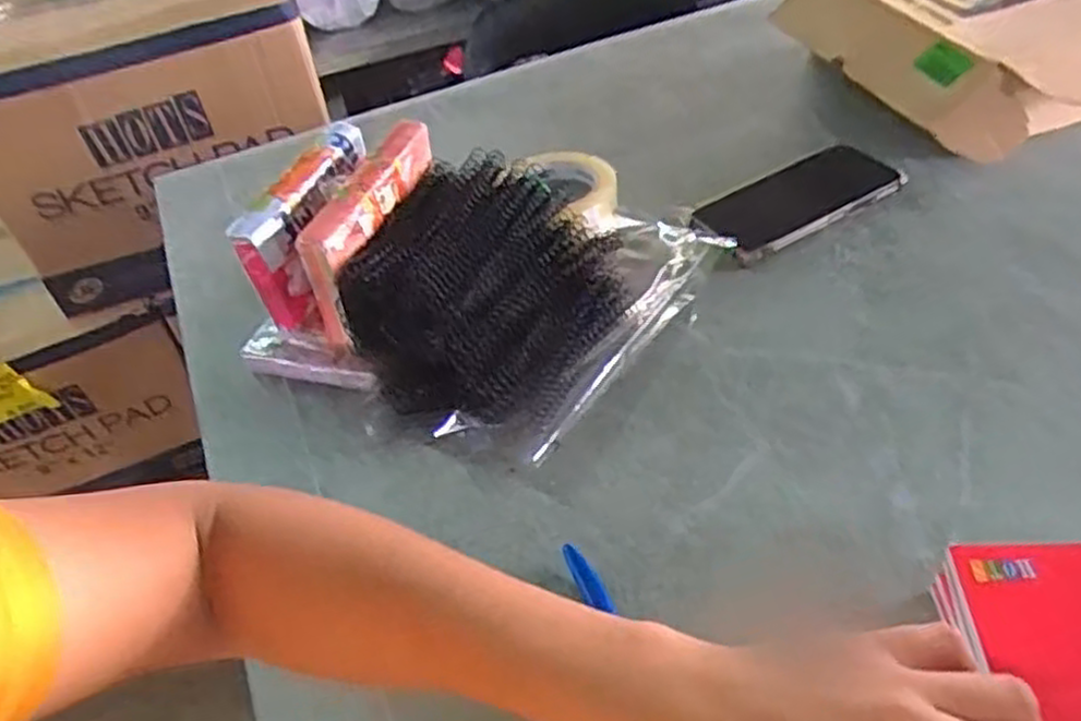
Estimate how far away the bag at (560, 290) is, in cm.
60.0
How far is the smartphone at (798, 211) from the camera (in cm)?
67.4
